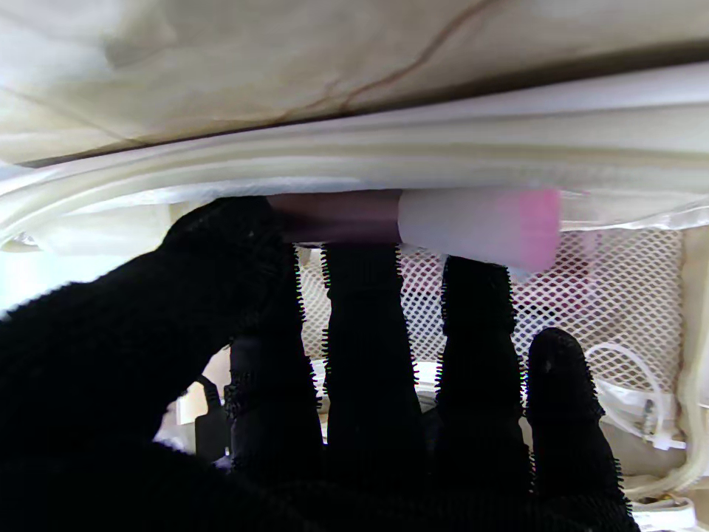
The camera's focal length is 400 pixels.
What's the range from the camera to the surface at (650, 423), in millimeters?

144 mm.

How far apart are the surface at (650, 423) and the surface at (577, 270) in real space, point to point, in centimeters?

6.5 cm.

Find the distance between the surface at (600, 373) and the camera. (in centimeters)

15.2 cm.

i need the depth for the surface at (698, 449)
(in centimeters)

13.8 cm.

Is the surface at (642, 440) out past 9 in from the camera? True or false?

False.

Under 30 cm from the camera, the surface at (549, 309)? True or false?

True.

